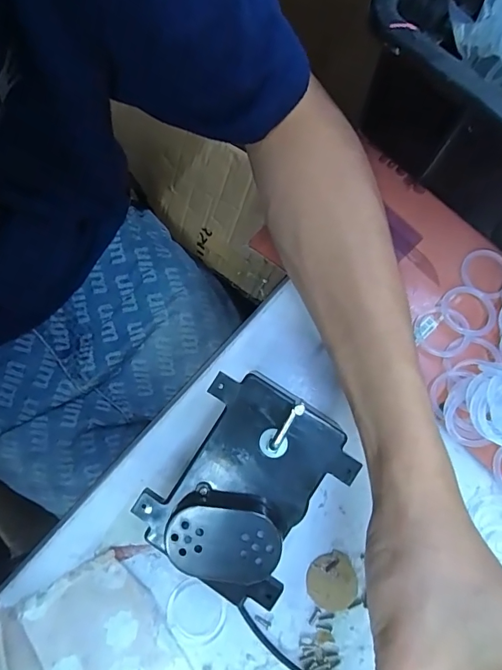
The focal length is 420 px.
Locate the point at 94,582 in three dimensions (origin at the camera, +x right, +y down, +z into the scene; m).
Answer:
(-0.088, 0.139, 0.237)

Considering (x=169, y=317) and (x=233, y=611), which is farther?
(x=169, y=317)

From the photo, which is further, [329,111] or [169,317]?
[169,317]

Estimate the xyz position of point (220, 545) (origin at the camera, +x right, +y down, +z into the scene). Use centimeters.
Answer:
(-1.4, 9.9, 20.0)

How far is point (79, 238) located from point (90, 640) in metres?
0.345

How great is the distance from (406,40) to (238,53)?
0.283ft

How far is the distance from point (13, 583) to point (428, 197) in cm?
35.4

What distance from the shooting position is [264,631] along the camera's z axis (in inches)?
9.30

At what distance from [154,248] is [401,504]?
38.1 centimetres

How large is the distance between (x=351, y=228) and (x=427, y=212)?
0.092 metres

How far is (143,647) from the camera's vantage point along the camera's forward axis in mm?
231

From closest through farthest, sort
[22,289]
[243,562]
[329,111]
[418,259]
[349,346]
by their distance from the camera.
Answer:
[243,562], [349,346], [329,111], [418,259], [22,289]

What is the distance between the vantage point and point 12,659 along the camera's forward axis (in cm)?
22.9

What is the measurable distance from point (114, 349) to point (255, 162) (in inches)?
10.03

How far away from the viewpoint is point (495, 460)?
252mm

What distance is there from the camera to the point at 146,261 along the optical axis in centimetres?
46.0

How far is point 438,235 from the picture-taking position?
0.937ft

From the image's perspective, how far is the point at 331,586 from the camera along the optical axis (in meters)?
0.241

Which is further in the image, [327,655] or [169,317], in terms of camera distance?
[169,317]

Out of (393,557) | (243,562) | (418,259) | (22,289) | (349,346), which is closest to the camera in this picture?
(393,557)

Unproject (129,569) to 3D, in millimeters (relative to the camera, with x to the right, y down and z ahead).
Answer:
(-69, 133, 239)

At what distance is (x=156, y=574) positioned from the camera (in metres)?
0.241

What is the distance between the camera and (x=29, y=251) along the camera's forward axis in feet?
1.295
